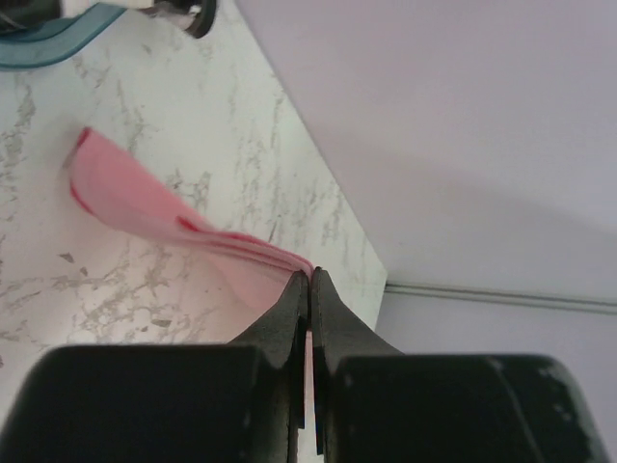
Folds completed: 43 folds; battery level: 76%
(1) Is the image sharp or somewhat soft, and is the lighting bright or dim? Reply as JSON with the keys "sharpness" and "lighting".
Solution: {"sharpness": "somewhat soft", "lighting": "bright"}
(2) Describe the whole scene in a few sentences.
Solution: Two dark gripper fingers reach in from the bottom and pinch a pink piece of fabric above a white surface with grey-brown marbling. Part of a teal, curved object and something dark and pale can be seen in the top left corner. Plain light grey surfaces fill the right side.
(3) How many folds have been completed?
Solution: 43 folds
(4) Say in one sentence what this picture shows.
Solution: A dark gripper holds a piece of pink fabric over a pale, speckled, marble-like surface.
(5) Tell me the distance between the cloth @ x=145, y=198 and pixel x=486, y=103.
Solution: It's about 461 millimeters.
